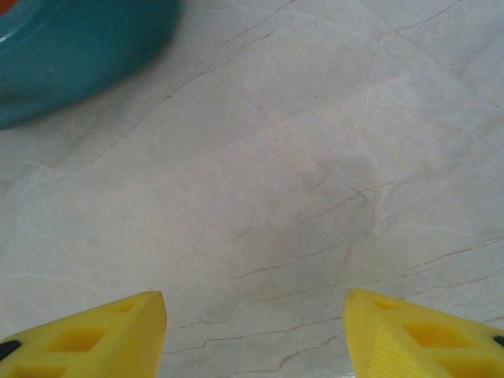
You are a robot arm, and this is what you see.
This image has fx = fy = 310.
(1) how far is the teal tub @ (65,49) away from the gripper tips
I need it in cm.
Solution: 10.2
